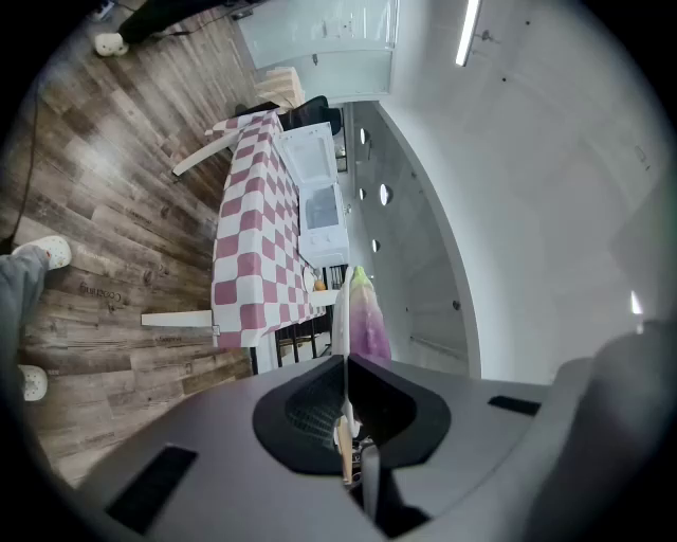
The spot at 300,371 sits 8.4 cm from the camera.
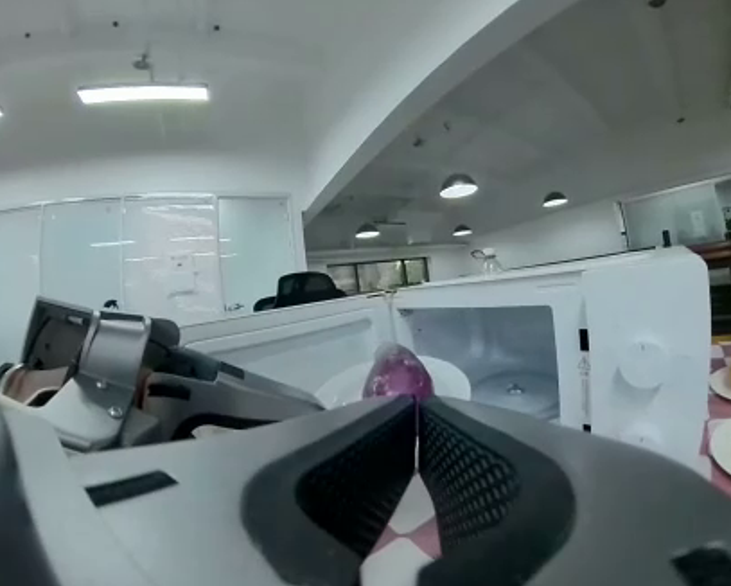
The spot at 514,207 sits 461.7 cm from the camera.
